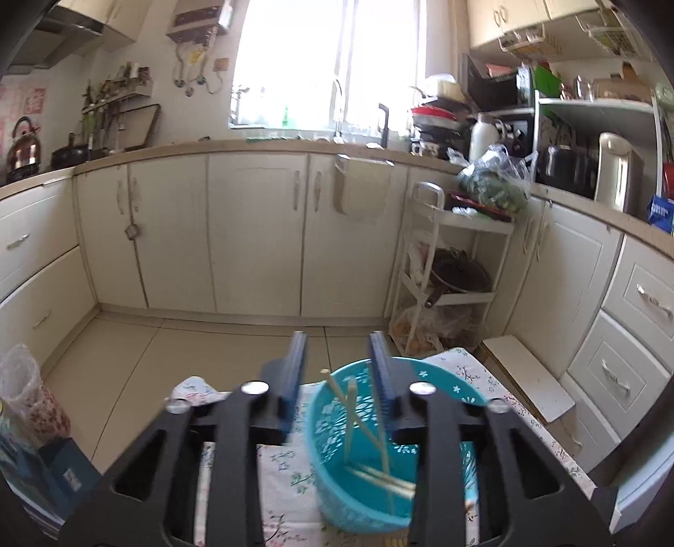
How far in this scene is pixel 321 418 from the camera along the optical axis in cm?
15.4

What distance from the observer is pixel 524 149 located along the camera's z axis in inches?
32.05

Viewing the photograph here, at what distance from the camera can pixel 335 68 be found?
1161mm

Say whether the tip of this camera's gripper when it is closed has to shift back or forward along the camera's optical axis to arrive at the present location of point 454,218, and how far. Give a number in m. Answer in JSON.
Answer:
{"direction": "forward", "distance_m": 0.570}

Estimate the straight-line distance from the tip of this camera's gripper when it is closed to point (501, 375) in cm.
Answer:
74.1

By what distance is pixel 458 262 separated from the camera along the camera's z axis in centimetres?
92.9

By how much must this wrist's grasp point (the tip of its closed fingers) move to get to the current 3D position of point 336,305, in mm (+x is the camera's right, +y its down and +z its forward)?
(6, 101, 966)

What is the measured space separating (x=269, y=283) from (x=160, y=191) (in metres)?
0.57

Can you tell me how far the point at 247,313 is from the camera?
1059 mm

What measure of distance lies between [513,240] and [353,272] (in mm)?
643

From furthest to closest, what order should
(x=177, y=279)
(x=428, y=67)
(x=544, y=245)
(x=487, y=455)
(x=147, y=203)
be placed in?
(x=428, y=67), (x=177, y=279), (x=147, y=203), (x=544, y=245), (x=487, y=455)

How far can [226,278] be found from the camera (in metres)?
0.97

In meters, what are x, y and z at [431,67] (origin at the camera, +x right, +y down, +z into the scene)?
(0.590, -1.262, 1.130)

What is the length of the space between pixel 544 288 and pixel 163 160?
1401mm

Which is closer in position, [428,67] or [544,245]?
[544,245]

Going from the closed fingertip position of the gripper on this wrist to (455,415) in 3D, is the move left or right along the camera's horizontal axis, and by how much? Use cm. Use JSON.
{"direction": "right", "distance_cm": 3.7}

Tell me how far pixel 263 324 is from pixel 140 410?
647 mm

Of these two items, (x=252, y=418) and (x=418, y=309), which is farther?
(x=418, y=309)

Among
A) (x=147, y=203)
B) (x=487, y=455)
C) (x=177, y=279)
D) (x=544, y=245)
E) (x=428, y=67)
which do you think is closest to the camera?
(x=487, y=455)

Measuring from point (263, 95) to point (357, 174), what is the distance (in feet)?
3.08

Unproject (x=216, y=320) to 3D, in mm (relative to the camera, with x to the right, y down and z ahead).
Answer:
(-529, 208, 1055)

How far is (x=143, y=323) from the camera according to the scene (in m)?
0.98

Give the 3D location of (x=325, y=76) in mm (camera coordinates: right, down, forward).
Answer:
(-55, -1132, 1173)

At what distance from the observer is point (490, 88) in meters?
0.99

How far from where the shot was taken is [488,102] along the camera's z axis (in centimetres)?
97.8

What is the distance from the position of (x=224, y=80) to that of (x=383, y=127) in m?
0.92

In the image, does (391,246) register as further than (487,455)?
Yes
